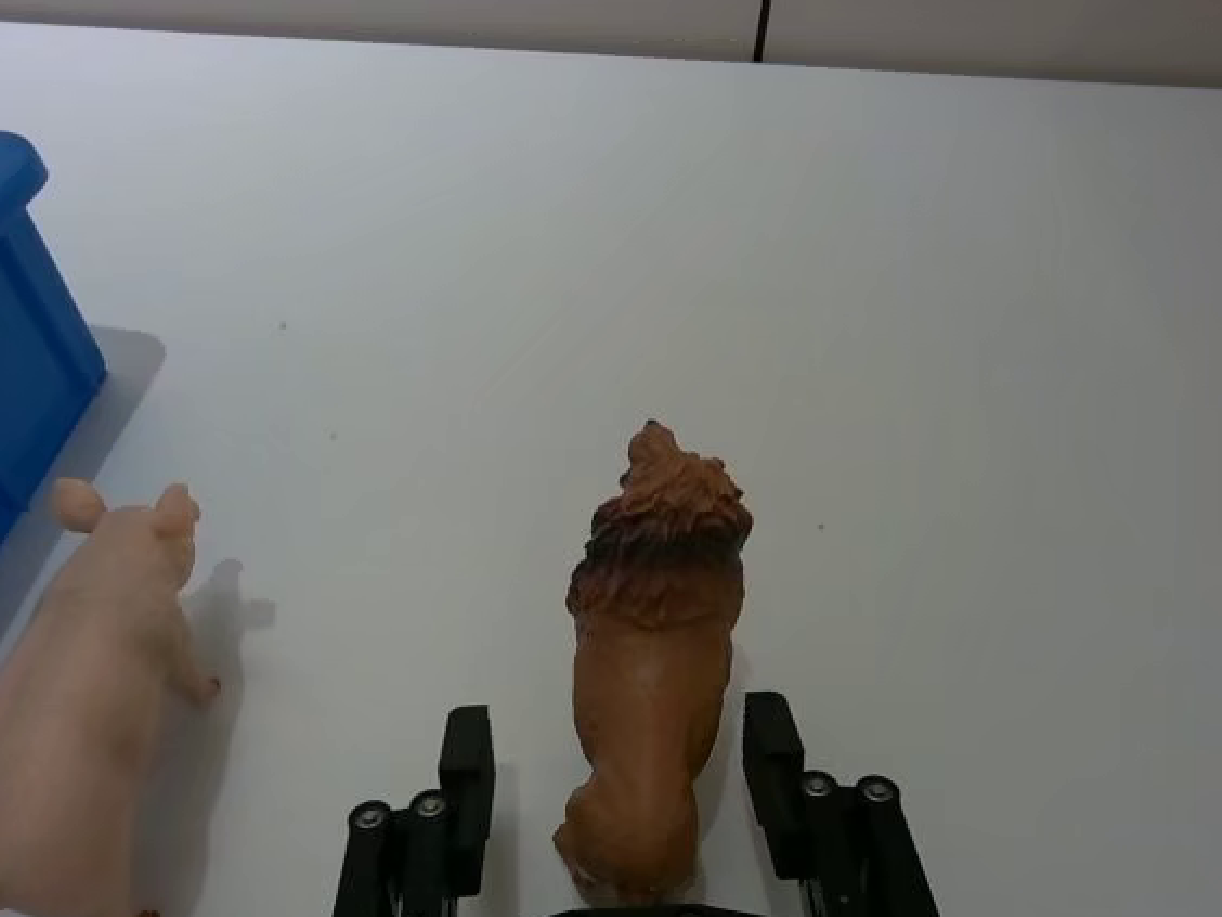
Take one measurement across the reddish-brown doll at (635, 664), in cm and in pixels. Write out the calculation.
True size ≈ 3.2 cm
Endpoints: (576, 654), (729, 681)
Size in the image = √((729 - 576)² + (681 - 654)²) = 155 px
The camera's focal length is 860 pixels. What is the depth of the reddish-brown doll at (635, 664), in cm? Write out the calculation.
Depth = focal length × true size / size in the image = 860 × 3.2 / 155 = 17.8 cm
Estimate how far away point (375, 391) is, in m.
0.273
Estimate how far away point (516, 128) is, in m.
0.371
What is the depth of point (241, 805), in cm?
18.6
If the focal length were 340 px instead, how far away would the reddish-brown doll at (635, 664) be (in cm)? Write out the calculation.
Depth = focal length × true size / size in the image = 340 × 3.2 / 155 = 7.0 cm
